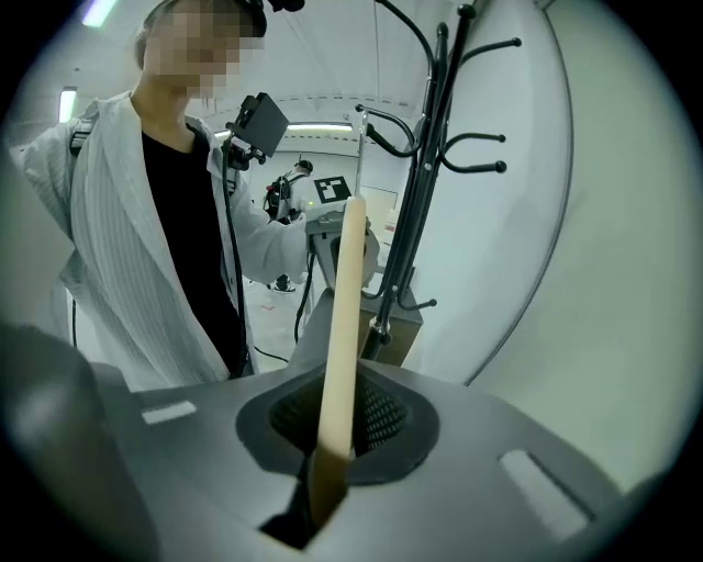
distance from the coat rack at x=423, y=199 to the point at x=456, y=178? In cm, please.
91 cm
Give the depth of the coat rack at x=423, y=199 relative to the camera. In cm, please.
27 cm
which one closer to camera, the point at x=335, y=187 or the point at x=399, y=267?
the point at x=335, y=187
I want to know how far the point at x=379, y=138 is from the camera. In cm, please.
22 cm
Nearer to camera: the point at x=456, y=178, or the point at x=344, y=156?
the point at x=456, y=178
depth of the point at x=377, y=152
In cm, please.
354 cm
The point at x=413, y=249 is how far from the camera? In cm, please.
31 cm
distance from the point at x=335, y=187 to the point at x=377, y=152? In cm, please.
451 cm
